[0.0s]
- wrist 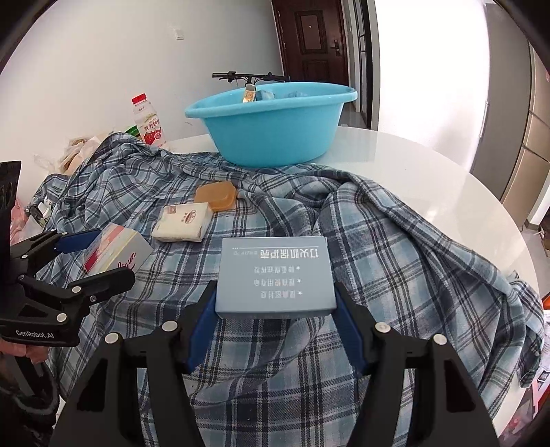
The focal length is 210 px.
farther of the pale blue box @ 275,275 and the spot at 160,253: The spot at 160,253
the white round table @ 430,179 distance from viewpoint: 28.5 cm
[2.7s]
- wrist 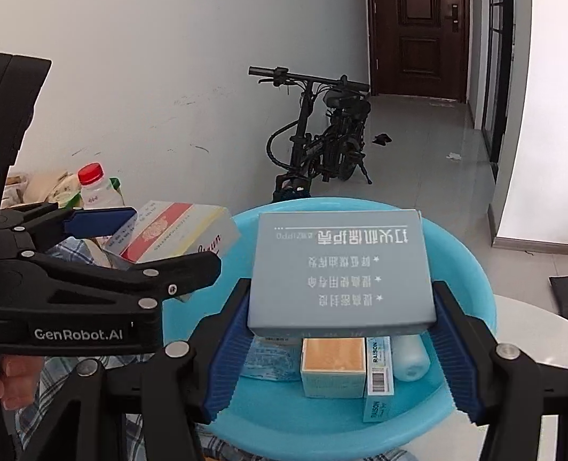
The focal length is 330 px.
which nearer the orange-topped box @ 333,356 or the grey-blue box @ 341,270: The grey-blue box
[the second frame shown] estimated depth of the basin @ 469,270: 26.9 cm
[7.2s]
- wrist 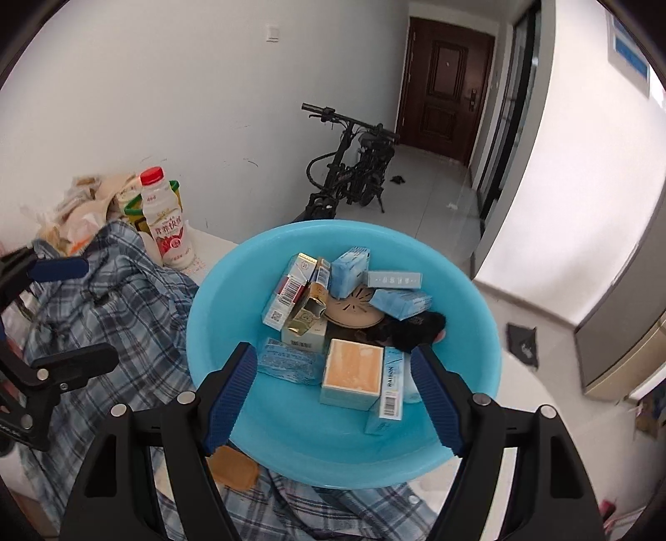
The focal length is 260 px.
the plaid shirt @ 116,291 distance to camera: 29.9 cm
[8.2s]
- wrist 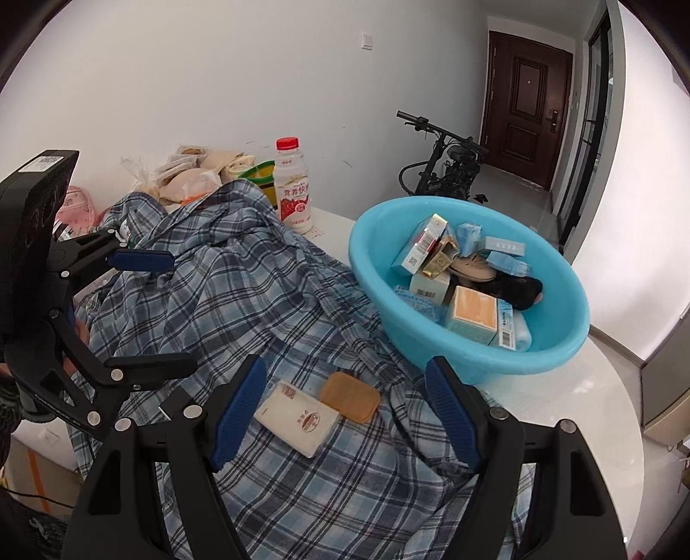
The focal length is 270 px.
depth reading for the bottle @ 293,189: 45.0 cm
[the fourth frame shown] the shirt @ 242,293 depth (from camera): 36.2 cm
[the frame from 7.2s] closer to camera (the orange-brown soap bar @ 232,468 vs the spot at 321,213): The orange-brown soap bar @ 232,468
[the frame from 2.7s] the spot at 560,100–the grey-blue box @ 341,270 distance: 140.5 cm
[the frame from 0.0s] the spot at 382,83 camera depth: 103.1 cm
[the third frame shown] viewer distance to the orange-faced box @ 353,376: 24.2 cm
